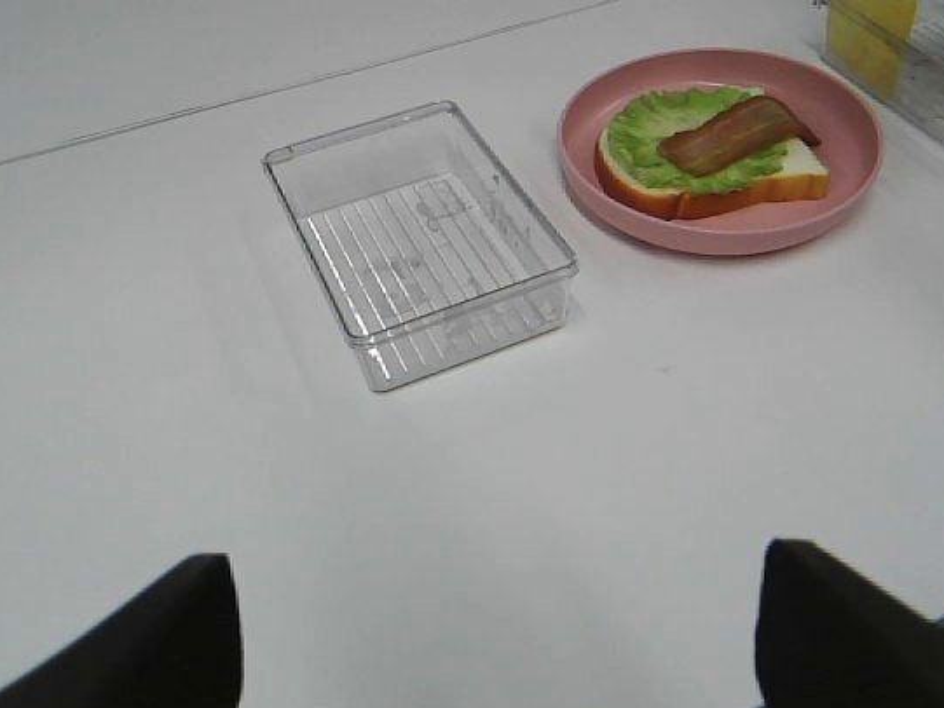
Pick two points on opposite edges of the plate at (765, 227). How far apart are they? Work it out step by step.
Physical size ≈ 20.4 cm
Edge pixels: (560, 151), (882, 151)
Size in the image = 882 - 560 = 322 px
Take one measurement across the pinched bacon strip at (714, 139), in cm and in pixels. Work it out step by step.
Physical size ≈ 9.1 cm
Edge pixels: (663, 153), (796, 118)
Size in the image = sqrt((796 - 663)^2 + (153 - 118)^2) = 138 px
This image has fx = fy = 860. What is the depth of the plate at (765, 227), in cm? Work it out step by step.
Depth = focal length * physical size / size in the image = 860 * 20.4 / 322 = 54.5 cm
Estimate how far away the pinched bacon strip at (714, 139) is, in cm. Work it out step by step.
Depth = focal length * physical size / size in the image = 860 * 9.1 / 138 = 56.7 cm
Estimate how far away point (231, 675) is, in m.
0.116
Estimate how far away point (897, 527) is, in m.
0.404
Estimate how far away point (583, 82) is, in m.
0.676
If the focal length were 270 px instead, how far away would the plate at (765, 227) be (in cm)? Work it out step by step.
Depth = focal length * physical size / size in the image = 270 * 20.4 / 322 = 17.1 cm
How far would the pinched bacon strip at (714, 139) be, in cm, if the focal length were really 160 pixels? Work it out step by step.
Depth = focal length * physical size / size in the image = 160 * 9.1 / 138 = 10.6 cm
